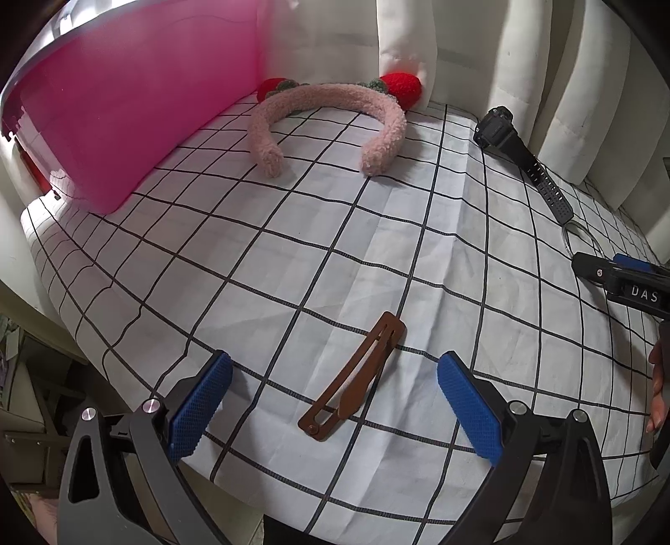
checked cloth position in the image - [293, 252]
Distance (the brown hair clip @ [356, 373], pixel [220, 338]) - 0.070m.
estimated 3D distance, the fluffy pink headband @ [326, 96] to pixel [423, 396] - 0.292m.
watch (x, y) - [519, 155]
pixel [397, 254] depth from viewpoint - 0.145m.
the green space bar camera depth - No green space bar visible.
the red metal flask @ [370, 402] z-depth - Not in this picture.
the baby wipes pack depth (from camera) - Not visible.
